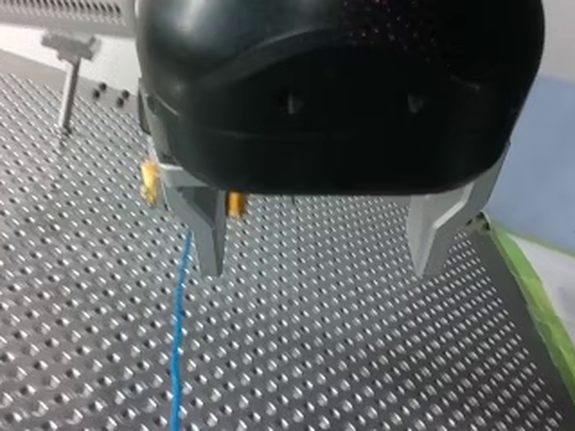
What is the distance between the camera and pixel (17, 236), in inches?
16.7
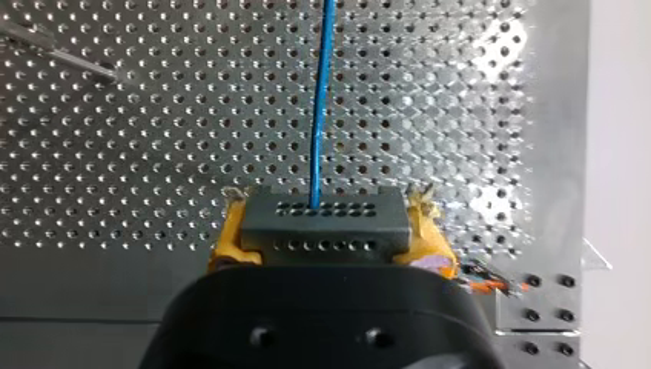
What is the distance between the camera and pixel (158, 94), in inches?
15.9
